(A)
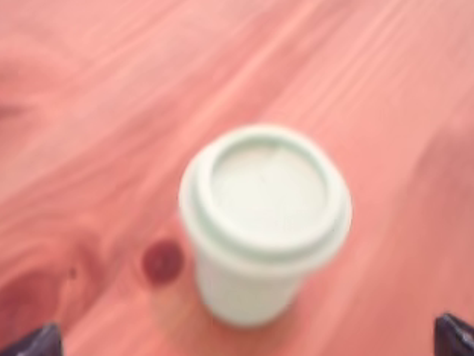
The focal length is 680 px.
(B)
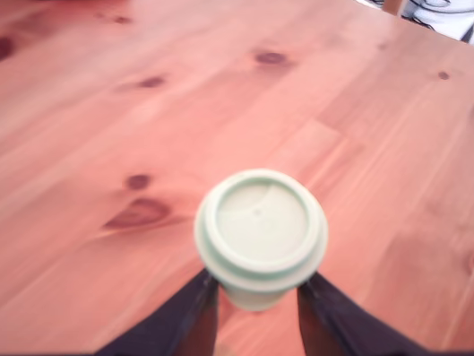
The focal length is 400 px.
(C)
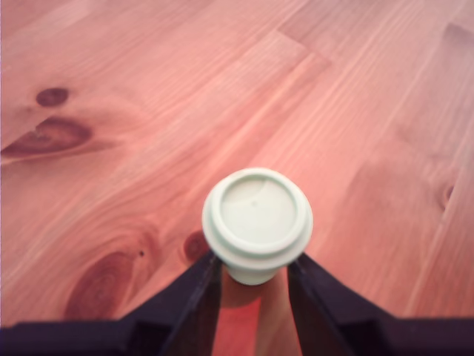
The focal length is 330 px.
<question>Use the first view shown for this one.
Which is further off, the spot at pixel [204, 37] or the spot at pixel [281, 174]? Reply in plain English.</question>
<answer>Of the spot at pixel [204, 37] and the spot at pixel [281, 174], the one sitting further away is the spot at pixel [204, 37].</answer>
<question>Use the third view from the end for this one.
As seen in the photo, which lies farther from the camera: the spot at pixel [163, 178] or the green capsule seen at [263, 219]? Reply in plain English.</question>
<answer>Of the two, the spot at pixel [163, 178] and the green capsule seen at [263, 219], the farther is the spot at pixel [163, 178].</answer>
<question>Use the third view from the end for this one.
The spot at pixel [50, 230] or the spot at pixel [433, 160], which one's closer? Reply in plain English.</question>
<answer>The nearer to the camera, of the spot at pixel [433, 160] and the spot at pixel [50, 230], is the spot at pixel [50, 230].</answer>
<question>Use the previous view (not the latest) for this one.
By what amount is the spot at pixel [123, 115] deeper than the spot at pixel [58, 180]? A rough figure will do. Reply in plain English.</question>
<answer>Seen from the camera, the spot at pixel [123, 115] lies further off than the spot at pixel [58, 180] by about 4 cm.</answer>
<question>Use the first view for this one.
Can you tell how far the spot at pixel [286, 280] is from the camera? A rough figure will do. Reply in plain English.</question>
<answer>The distance from the camera to the spot at pixel [286, 280] is 14 cm.</answer>
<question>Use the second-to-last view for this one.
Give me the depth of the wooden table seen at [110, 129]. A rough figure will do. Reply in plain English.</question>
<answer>The z-distance from the camera to the wooden table seen at [110, 129] is 29 cm.</answer>
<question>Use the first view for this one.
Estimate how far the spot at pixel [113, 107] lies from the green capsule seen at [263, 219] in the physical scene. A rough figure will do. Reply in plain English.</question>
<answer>The direct distance between the green capsule seen at [263, 219] and the spot at pixel [113, 107] works out to 8 cm.</answer>
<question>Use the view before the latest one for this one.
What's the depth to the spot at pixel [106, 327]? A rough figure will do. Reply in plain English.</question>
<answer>The spot at pixel [106, 327] is at a depth of 20 cm.</answer>
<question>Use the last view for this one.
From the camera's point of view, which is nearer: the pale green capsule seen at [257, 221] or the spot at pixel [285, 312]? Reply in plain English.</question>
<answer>Comparing the pale green capsule seen at [257, 221] with the spot at pixel [285, 312], the nearer to the camera is the pale green capsule seen at [257, 221].</answer>
